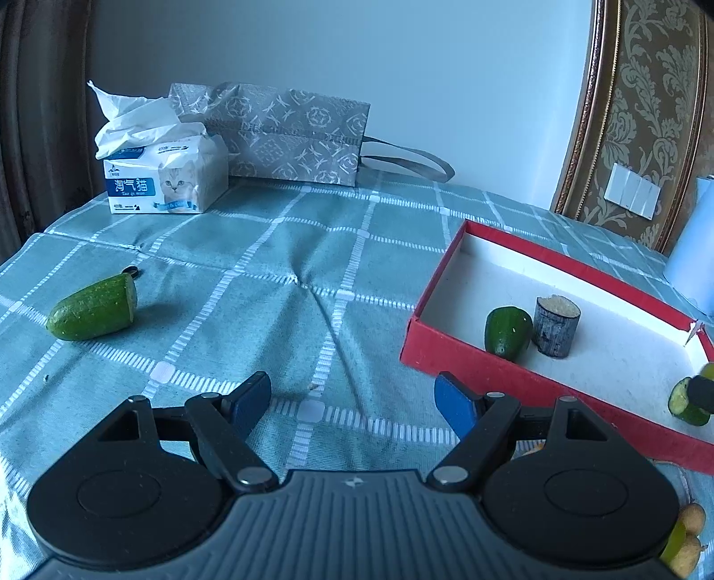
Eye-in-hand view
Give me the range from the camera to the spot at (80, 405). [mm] 132
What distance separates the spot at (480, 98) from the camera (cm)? 55.9
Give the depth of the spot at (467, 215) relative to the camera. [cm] 41.4
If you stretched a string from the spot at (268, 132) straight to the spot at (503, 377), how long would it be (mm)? 404
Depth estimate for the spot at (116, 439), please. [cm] 7.0
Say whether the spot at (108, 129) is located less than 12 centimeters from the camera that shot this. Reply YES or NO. NO.
